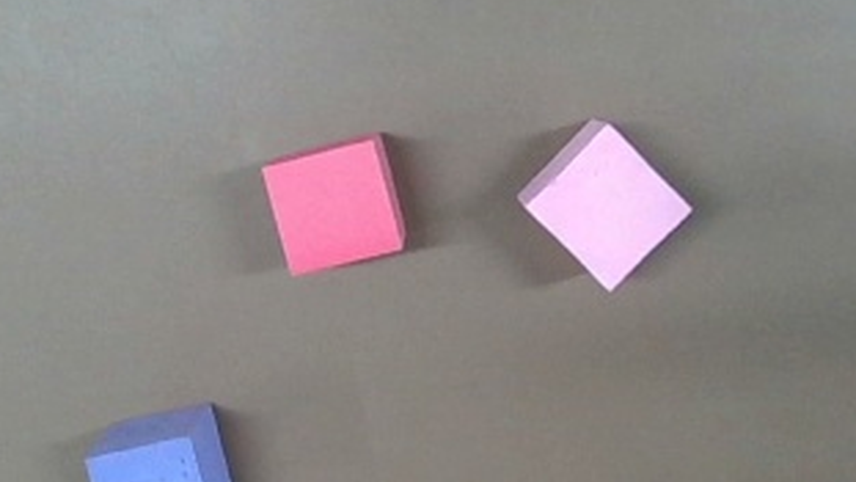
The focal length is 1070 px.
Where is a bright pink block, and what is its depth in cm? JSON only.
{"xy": [337, 210], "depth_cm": 55.6}
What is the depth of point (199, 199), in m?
0.619
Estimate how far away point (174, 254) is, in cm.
62.6
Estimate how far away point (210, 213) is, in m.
0.620
